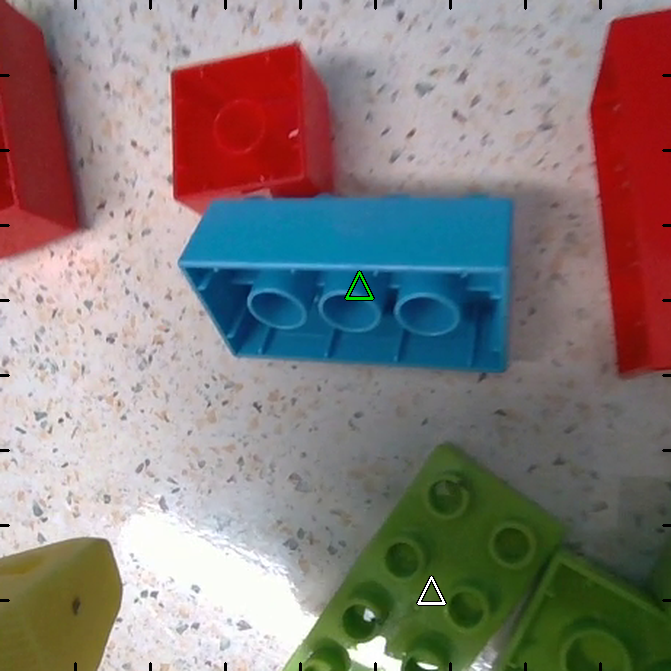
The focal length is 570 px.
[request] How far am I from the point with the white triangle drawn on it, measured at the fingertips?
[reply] 3.2 cm.
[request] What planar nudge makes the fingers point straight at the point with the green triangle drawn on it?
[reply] 0.7 cm to the left and 3.5 cm up.
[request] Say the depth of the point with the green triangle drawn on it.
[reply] 11.1 cm.
